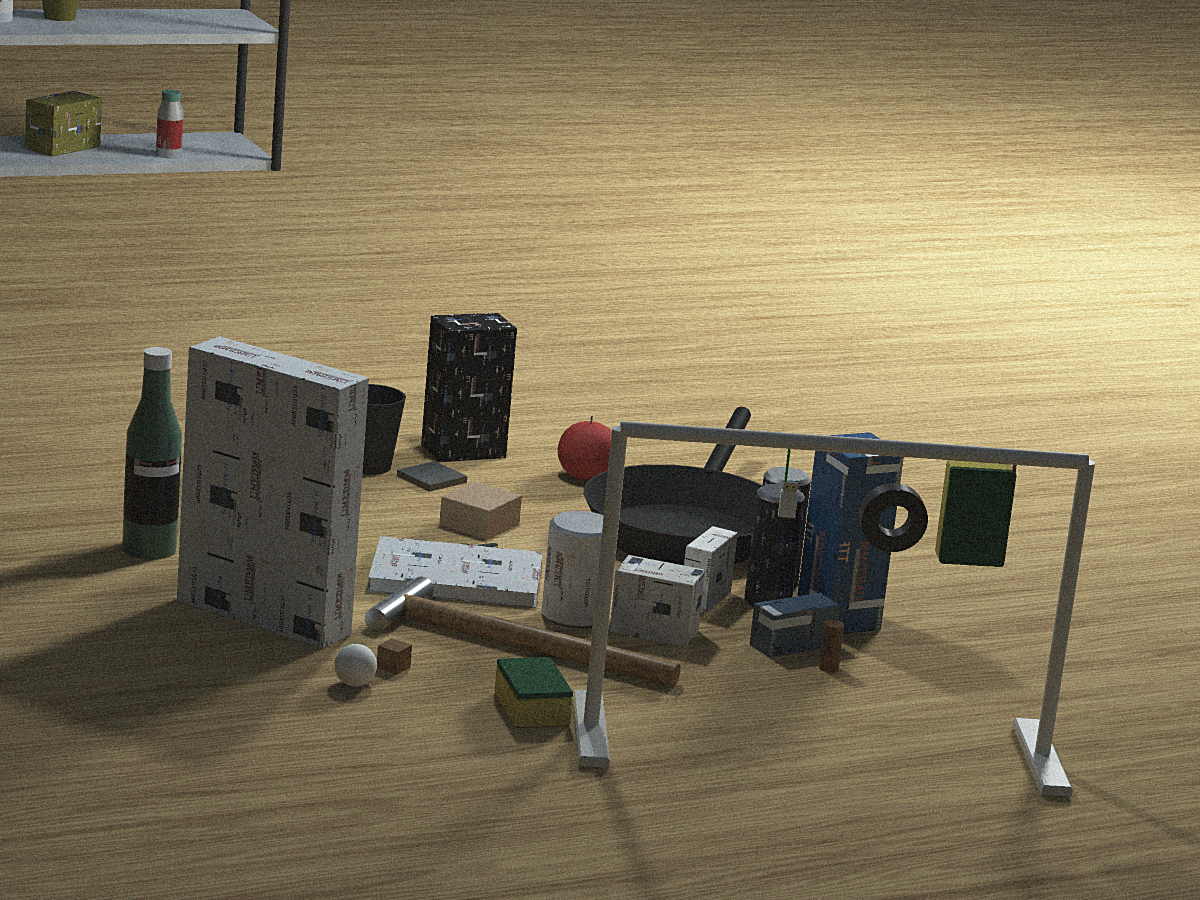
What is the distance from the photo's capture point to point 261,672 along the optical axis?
3.038 metres

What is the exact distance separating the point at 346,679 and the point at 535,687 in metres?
0.194

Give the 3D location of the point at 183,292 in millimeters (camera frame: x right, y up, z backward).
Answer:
(-590, 223, -4246)

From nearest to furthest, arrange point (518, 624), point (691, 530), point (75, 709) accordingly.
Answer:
point (75, 709) < point (518, 624) < point (691, 530)

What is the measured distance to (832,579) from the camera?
3.247m

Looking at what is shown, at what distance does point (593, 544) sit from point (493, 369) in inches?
20.86

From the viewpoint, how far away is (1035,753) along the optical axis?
2995 millimetres

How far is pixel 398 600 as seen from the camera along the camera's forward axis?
3.185m

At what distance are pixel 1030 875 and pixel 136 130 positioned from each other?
109.60 inches

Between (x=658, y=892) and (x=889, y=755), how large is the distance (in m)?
0.407

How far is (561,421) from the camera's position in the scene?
3865 millimetres

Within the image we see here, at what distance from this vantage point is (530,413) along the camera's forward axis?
388.3 centimetres

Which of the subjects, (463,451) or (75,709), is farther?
(463,451)

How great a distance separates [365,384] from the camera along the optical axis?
3053mm

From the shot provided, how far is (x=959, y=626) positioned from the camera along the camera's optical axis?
3.326 metres

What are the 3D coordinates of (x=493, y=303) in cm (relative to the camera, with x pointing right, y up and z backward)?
(-15.4, 21.2, -433.4)

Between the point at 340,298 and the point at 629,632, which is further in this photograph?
the point at 340,298
